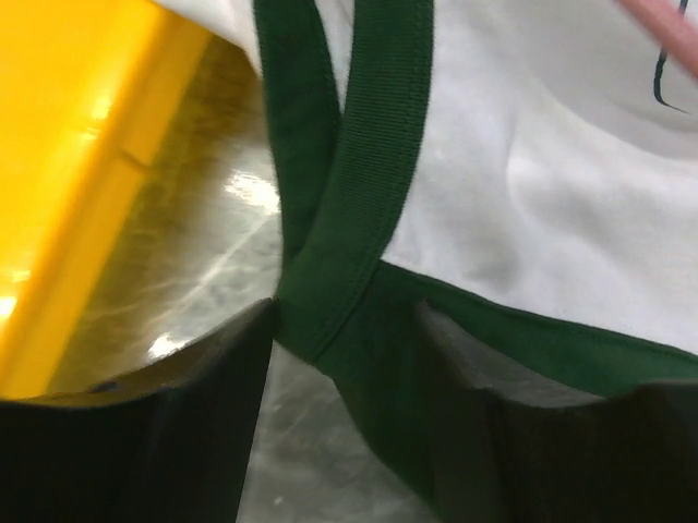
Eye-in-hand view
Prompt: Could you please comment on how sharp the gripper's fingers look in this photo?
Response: The dark gripper fingers look blurry and out of focus.

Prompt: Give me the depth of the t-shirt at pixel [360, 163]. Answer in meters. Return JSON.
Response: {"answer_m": 0.123}

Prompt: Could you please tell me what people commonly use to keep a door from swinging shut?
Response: A doorstop

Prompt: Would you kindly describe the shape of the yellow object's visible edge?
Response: Mostly straight

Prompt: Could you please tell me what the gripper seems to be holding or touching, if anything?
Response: Dark green fabric trim

